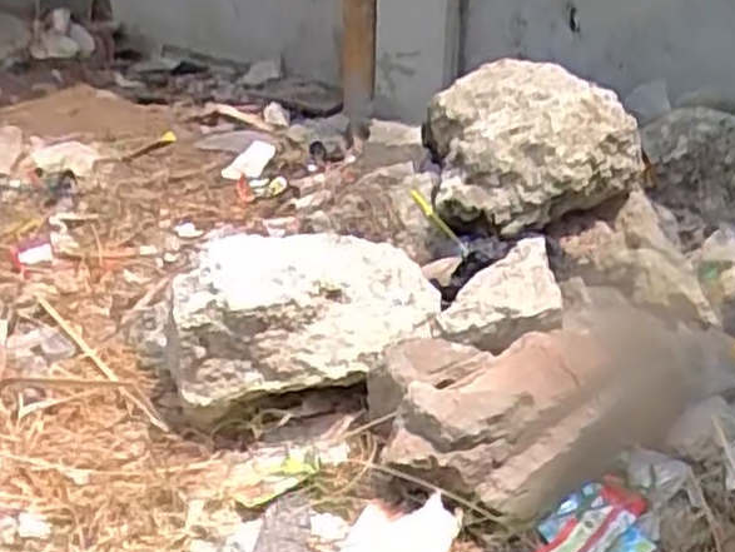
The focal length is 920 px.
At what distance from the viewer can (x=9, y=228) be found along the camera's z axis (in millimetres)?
1594

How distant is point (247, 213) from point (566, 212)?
59.7 centimetres

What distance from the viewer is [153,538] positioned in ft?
3.446

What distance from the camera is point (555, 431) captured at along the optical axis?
101.7 cm

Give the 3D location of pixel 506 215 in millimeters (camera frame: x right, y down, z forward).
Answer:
(210, -91, 1380)

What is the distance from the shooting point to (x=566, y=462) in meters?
1.019

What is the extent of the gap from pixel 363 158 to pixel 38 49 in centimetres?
106.2

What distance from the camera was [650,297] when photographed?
4.271 feet

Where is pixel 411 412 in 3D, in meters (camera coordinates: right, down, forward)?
(0.049, 0.154, 1.024)

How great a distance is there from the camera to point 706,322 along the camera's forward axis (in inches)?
48.64

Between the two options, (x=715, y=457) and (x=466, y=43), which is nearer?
(x=715, y=457)

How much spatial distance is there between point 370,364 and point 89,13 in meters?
1.606

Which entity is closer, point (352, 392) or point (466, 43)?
point (352, 392)

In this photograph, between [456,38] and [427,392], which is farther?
[456,38]

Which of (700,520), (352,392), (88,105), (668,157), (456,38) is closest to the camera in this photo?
(700,520)

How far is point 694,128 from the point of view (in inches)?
61.46

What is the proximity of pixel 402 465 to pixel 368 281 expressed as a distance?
1.081 ft

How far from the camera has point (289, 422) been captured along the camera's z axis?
117.4 cm

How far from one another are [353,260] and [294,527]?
15.61 inches

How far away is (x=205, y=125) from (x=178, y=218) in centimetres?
38.0

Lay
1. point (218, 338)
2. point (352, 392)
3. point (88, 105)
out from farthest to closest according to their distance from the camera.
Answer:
point (88, 105) > point (352, 392) > point (218, 338)

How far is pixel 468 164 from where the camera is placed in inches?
55.41

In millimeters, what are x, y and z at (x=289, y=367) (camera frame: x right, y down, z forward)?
(-95, 112, 1127)
